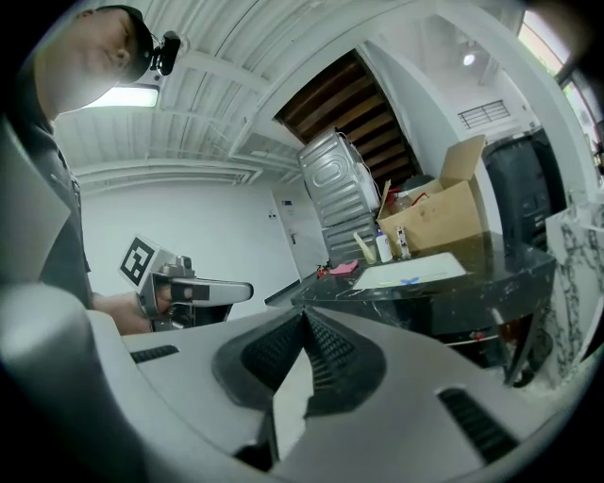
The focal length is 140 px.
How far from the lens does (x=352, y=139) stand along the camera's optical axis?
171.2cm

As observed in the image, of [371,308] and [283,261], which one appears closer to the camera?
[371,308]

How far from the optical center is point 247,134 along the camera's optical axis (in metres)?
1.495

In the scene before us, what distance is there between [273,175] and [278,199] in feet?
1.908

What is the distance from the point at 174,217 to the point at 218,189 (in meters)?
0.861

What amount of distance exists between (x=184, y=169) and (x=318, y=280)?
2.126 meters

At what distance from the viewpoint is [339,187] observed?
3.747ft

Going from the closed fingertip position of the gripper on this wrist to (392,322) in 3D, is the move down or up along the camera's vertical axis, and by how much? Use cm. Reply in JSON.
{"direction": "down", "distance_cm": 21.7}

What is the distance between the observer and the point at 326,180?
1204 millimetres

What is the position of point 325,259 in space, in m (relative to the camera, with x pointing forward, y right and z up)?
(3.689, 0.629, -0.599)

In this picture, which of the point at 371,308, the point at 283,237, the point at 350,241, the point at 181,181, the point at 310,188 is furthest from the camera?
the point at 283,237

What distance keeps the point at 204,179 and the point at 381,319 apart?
2561 millimetres

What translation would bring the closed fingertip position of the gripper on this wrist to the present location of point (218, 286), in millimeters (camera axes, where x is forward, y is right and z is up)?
(54, -99, -10)

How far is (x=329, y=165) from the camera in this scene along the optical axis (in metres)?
1.152

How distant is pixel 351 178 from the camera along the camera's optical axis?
1.068m

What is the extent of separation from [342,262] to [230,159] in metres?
2.238

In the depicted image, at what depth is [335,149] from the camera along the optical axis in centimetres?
108.6

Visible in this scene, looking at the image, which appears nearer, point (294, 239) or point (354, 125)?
point (354, 125)

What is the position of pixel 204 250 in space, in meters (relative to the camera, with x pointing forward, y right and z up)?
(1.763, -1.362, -0.186)

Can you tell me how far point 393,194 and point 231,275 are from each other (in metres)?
2.207

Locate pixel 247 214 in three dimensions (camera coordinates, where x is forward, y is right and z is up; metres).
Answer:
(2.426, -0.957, 0.406)

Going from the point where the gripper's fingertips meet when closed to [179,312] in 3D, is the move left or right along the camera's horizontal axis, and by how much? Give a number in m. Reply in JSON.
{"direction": "left", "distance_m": 0.166}

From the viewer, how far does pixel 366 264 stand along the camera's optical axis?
0.804m

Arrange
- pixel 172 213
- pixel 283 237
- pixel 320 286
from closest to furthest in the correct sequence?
pixel 320 286, pixel 172 213, pixel 283 237

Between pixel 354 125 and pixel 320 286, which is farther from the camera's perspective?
pixel 354 125

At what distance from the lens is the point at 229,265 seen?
1.971 metres

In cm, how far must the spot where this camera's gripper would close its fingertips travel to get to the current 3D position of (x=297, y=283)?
284.4
